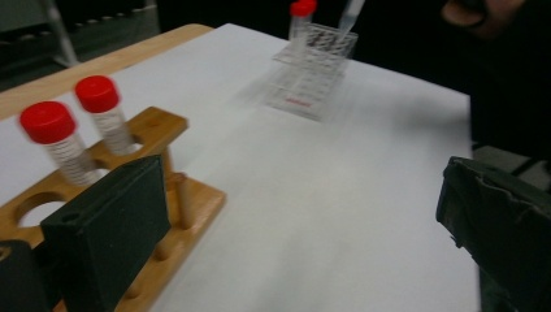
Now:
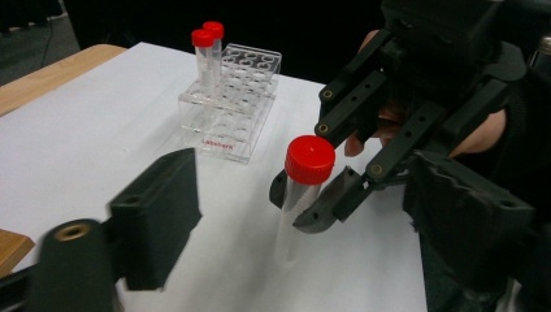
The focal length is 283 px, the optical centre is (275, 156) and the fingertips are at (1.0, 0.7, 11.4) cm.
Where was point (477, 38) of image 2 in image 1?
out of view
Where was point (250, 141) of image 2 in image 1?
[326, 100]
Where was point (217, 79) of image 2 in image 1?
[303, 48]
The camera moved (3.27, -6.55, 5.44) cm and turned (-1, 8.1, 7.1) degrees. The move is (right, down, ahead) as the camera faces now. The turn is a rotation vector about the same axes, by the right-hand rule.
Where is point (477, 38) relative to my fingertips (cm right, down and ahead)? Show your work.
In image 1: out of view, so can't triangulate
Depth ≈ 11.8 cm
Right of the camera = (x - centre x) * depth / focal length = (477 - 275) * 11.8 / 283 = 8.4 cm
Down from the camera = (y - centre y) * depth / focal length = (38 - 156) * 11.8 / 283 = -4.9 cm
From the fingertips = (right, down, depth) - fingertips = (8.4, -4.9, 11.8) - (1.0, 0.7, 11.4) = (7.4, -5.6, 0.4) cm
Is that point where the fingertips would close? no
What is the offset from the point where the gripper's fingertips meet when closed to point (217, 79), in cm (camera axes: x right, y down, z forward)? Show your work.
In image 1: (303, 48)
Lens distortion: small
Without the rotation = (303, 48) rotated by (1, -8.1, -7.1) degrees = (249, 42)
Shift in y = 42 - 79 = -37 px
Pixels from centre = 42 - 156 = -114 px
Depth = (focal length * move down - pixels from centre * move ahead) / shift = (283 * (-6.55) - (-114) * 5.44) / (-37) = (-1853.65 - (-620.16)) / (-37) = -1233.49 / (-37) = 33.3 cm
Right of the camera = (x - centre x) * depth / focal length = (217 - 275) * 33.3 / 283 = -6.8 cm
Down from the camera = (y - centre y) * depth / focal length = (79 - 156) * 33.3 / 283 = -9.1 cm
From the fingertips = (right, down, depth) - fingertips = (-6.8, -9.1, 33.3) - (1.0, 0.7, 11.4) = (-7.8, -9.8, 21.9) cm
Is that point where the fingertips would close? no
